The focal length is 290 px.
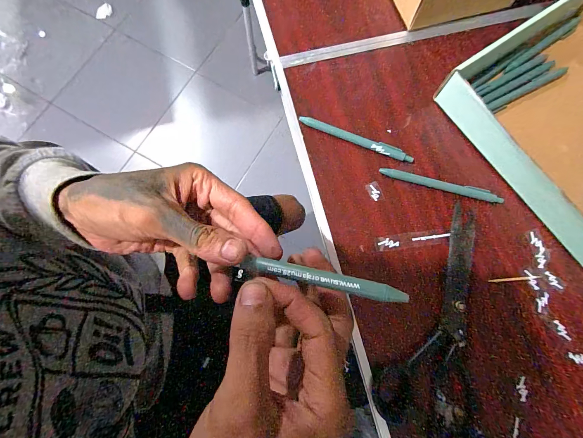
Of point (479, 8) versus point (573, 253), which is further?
point (479, 8)

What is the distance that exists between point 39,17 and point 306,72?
166.5 centimetres

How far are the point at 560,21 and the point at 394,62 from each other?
207 mm

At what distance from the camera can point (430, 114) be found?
0.367 m

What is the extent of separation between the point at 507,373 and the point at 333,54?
42.3 cm

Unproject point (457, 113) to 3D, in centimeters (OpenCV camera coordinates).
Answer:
(19.9, -12.7, 34.7)

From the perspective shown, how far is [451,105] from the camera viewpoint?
34.6 centimetres

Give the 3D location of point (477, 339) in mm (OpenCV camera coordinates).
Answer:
(203, 132, 315)

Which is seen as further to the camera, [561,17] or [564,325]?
[561,17]

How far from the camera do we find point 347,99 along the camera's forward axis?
0.385 metres

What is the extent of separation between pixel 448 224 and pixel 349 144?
0.489 ft

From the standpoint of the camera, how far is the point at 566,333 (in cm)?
30.6

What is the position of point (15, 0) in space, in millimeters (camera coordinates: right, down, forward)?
(-1219, -966, 1275)

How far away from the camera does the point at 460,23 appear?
1.287 ft

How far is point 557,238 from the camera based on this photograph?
1.072 ft

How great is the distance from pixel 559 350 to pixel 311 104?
0.393m

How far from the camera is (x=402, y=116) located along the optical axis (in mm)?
378

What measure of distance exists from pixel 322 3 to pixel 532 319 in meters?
0.533

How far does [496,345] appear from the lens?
1.016 ft

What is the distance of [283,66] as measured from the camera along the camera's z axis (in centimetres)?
37.9

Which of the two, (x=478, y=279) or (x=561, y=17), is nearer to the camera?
(x=478, y=279)
